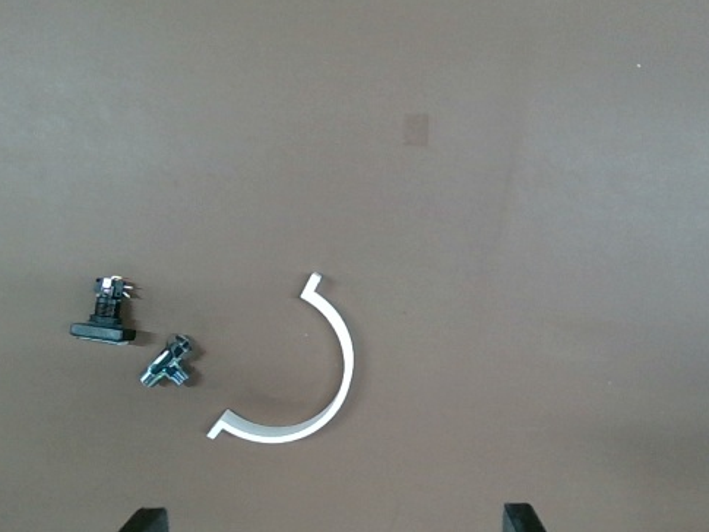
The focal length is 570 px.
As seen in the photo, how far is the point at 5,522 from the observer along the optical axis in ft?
1.941

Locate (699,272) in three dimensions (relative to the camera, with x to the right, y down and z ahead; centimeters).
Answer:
(33.6, 0.6, 53.8)

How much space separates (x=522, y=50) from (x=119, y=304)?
455 mm

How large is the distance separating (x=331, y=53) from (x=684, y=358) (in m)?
0.454

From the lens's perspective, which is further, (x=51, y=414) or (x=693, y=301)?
(x=51, y=414)

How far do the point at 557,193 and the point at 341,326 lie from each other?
9.57 inches

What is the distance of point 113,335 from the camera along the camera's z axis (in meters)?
0.548

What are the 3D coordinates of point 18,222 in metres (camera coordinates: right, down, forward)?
(-0.329, -0.042, 0.566)

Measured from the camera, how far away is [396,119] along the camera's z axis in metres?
0.541

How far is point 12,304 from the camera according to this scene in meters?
0.573

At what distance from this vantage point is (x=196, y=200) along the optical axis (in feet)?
1.825

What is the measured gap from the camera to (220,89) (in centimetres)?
54.7

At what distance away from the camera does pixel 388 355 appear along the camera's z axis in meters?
0.559

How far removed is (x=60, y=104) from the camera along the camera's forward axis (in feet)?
1.822

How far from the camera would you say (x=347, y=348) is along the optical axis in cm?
54.8

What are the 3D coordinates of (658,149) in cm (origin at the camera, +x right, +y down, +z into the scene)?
(28.8, -11.0, 53.2)

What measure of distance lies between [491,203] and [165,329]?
1.125ft

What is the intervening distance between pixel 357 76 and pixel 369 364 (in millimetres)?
275

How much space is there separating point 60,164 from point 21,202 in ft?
0.181
